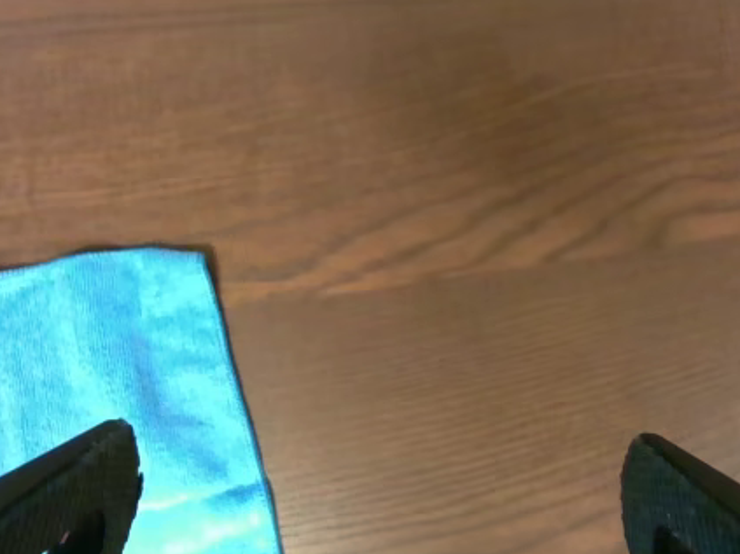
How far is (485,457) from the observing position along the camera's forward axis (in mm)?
337

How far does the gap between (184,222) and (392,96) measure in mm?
156

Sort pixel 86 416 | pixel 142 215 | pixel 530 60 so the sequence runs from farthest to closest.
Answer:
pixel 530 60 > pixel 142 215 > pixel 86 416

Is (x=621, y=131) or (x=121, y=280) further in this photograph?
(x=621, y=131)

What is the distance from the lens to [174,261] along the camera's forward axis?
344mm

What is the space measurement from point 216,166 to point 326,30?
11.9 centimetres

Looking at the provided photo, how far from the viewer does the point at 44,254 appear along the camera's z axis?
34.8 centimetres

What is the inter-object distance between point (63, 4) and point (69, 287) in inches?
7.61

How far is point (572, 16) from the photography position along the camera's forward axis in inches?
15.18

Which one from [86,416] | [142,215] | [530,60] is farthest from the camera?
[530,60]

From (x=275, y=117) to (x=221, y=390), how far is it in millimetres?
175

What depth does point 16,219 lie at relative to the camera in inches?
13.81

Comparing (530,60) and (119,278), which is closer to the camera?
(119,278)

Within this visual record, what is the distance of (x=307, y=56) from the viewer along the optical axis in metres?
0.374

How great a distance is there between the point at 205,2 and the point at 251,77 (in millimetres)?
64

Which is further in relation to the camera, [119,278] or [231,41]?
[231,41]

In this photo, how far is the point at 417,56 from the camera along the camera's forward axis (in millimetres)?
377

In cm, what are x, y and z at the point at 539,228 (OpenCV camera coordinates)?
(10.8, -3.1, 36.0)

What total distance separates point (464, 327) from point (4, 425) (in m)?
0.274

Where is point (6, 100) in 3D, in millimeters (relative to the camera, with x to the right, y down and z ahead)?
(-234, -114, 363)

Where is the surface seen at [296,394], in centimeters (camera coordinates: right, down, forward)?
(-4.4, 6.9, 33.9)

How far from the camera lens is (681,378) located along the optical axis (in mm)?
348

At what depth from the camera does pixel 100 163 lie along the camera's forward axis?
1.174ft
